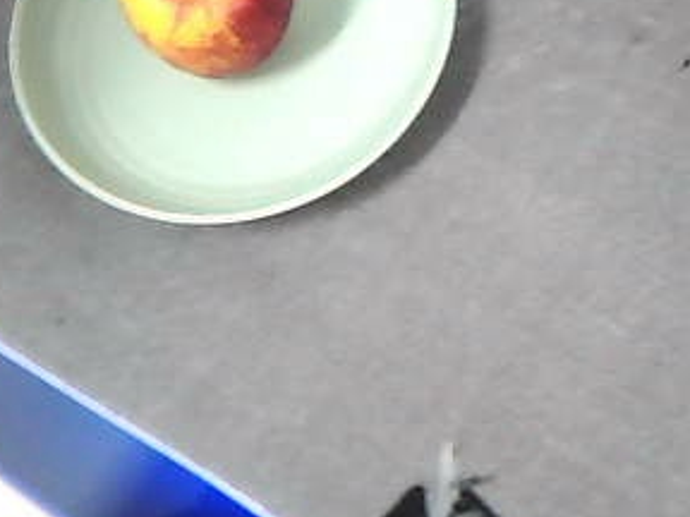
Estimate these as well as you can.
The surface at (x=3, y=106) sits 52 cm from the camera.
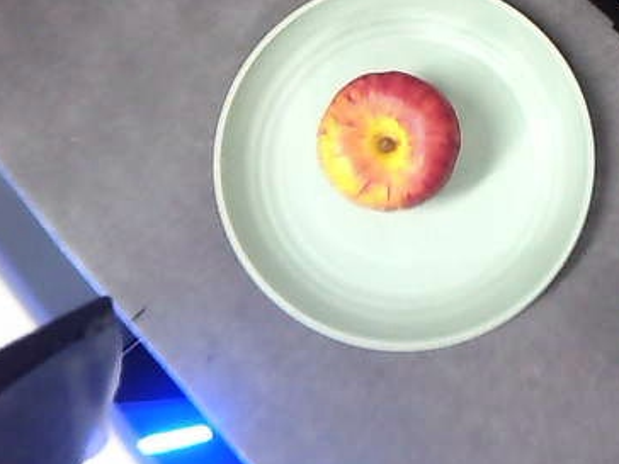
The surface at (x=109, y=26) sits 46 cm from the camera.
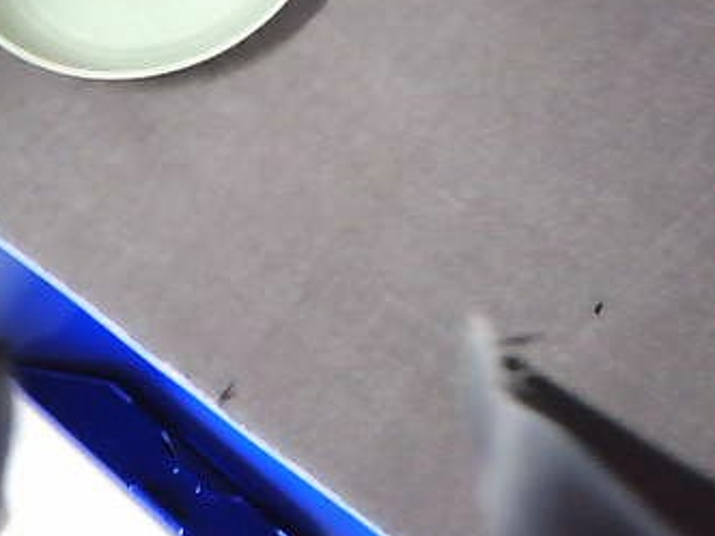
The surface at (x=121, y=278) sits 44 cm from the camera.
